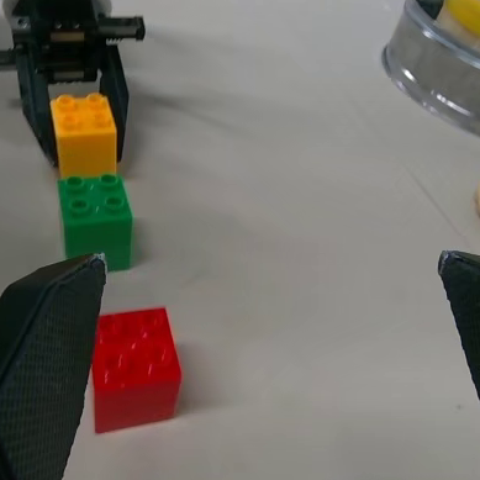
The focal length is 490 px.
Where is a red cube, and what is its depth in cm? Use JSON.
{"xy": [136, 364], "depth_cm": 16.6}
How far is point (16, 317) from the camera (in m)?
0.068
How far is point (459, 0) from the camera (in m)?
0.439
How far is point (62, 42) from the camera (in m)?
0.277
